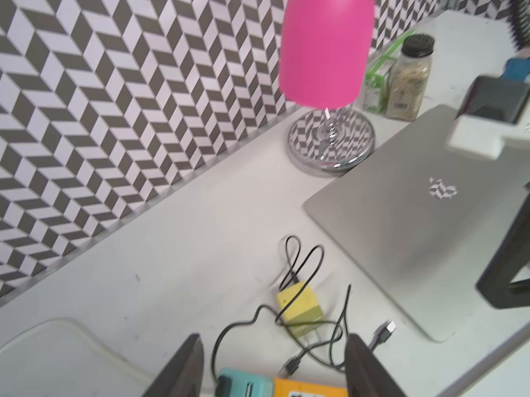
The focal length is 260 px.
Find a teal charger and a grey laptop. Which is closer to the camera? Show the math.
Teal charger: at (243, 390), depth ≈ 22.0 cm
Grey laptop: at (419, 211), depth ≈ 32.7 cm
Compare the depths: 22.0 < 32.7
Closer to the camera: teal charger
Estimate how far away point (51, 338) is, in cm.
34.9
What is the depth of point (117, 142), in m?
0.395
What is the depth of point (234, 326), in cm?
30.7
